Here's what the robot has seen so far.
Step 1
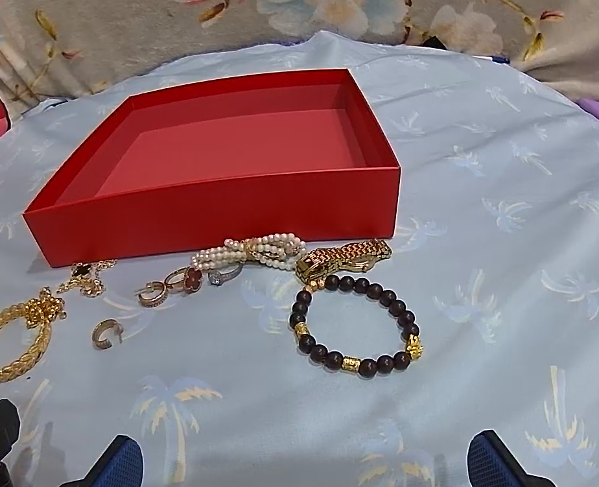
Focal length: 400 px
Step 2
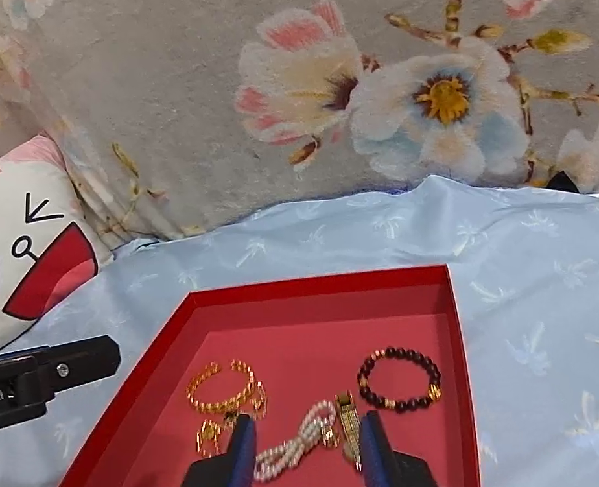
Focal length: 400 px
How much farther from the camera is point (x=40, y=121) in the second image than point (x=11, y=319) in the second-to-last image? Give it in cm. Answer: 42.0 centimetres
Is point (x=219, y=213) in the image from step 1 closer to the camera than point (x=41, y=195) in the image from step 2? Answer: yep
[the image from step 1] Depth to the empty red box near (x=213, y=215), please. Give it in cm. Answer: 23.6 centimetres
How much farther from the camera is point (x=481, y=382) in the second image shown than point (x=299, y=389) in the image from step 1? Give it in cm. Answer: 8.5 centimetres
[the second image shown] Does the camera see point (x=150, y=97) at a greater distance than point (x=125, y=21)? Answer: yep
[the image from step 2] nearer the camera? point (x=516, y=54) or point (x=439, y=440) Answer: point (x=439, y=440)
